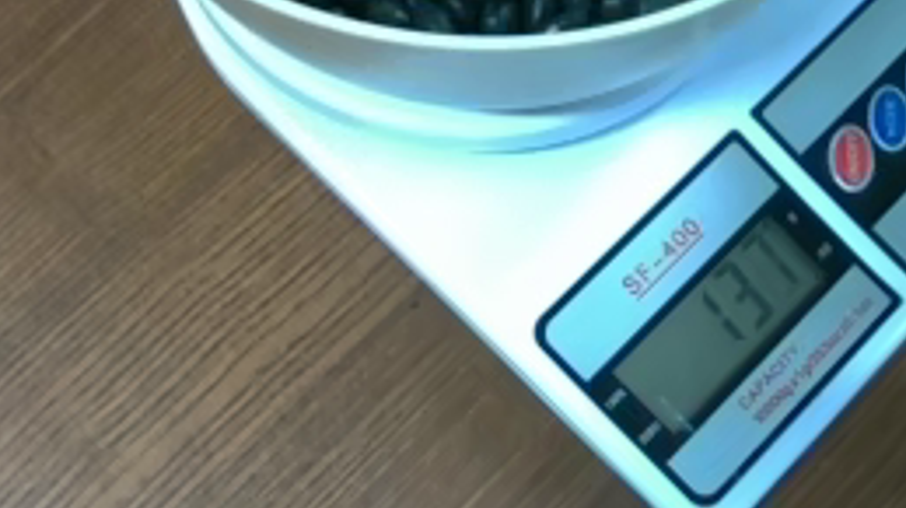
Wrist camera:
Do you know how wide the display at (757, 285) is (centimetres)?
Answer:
That'd be about 2.1 cm.
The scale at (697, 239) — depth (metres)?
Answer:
Close to 0.258 m.
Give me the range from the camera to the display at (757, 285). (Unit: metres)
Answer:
The depth is 0.259 m.
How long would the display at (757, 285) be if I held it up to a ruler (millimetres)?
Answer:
51 mm, roughly.
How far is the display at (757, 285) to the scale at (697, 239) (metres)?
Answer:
It's about 0.017 m.
